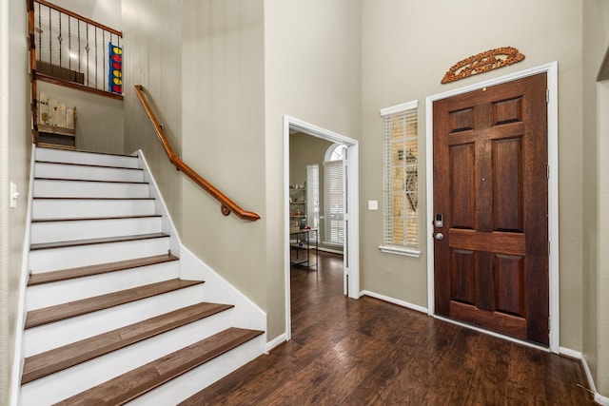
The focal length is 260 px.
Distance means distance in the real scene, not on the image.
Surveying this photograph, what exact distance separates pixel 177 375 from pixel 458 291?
104 inches

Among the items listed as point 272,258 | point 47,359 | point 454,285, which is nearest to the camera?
point 47,359

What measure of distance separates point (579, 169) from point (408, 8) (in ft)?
8.15

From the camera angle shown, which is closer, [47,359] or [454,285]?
[47,359]

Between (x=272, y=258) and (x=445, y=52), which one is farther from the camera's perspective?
(x=445, y=52)

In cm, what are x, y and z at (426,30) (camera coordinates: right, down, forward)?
(139, -195, 299)

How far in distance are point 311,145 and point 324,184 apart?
1135mm

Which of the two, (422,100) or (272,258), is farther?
(422,100)

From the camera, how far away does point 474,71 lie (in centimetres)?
264

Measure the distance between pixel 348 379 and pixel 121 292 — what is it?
1.88 m

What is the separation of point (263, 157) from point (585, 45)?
2.65 meters

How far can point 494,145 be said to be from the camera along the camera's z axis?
251cm

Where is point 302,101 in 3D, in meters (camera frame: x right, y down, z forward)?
(-0.02, -1.03, 2.67)

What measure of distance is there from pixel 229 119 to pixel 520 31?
9.12 feet

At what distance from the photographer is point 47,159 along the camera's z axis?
10.1ft

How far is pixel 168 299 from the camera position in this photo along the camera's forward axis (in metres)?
2.17

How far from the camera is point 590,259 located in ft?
6.23

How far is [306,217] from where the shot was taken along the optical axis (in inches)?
280

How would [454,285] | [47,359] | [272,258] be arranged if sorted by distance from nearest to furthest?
1. [47,359]
2. [272,258]
3. [454,285]

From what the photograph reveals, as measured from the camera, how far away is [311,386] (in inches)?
73.5

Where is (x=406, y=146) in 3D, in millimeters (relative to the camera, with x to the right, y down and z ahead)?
(1236, -679, 3189)

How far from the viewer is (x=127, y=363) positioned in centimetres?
169

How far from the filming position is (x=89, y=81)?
5773 millimetres
